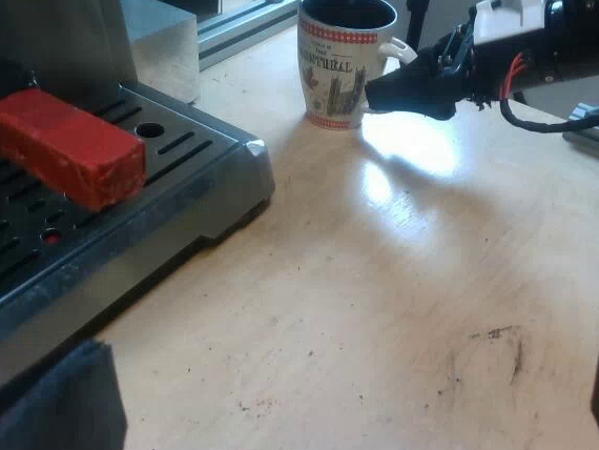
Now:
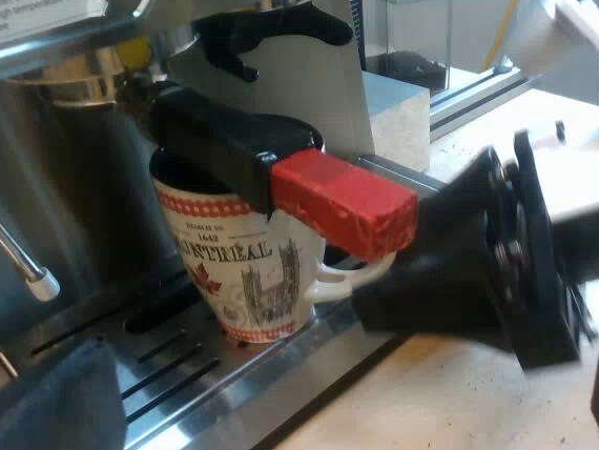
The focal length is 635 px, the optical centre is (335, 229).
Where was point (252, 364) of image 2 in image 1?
out of view
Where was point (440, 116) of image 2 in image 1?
[211, 43]
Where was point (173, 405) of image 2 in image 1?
out of view
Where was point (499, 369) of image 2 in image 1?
[258, 295]
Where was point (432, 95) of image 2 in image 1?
[201, 20]
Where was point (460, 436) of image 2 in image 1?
[218, 360]
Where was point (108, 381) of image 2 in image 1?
on the gripper
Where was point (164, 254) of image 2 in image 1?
out of view
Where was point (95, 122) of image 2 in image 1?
out of view
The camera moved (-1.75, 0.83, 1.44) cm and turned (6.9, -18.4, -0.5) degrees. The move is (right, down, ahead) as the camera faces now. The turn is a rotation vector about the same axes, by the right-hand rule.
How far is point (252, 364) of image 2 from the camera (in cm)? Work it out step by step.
In image 1: out of view, so can't triangulate
Estimated depth ~ 31.7 cm
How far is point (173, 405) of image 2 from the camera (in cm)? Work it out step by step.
In image 1: out of view, so can't triangulate
Estimated depth ~ 29.8 cm
